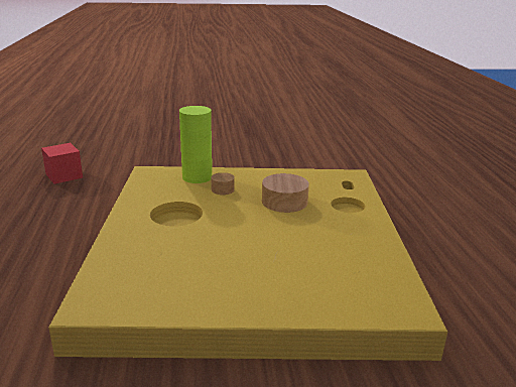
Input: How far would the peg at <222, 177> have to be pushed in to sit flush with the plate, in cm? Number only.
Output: 0.9
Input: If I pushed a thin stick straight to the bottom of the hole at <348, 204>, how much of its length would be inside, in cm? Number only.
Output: 0.5
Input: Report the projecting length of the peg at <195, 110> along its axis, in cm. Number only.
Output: 4.8
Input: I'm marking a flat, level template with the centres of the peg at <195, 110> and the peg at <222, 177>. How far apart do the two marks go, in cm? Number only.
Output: 2.7
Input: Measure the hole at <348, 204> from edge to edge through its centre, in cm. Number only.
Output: 2.2
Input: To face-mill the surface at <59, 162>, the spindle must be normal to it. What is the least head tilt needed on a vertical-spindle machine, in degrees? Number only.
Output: 90
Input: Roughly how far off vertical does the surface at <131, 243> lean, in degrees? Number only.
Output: 90
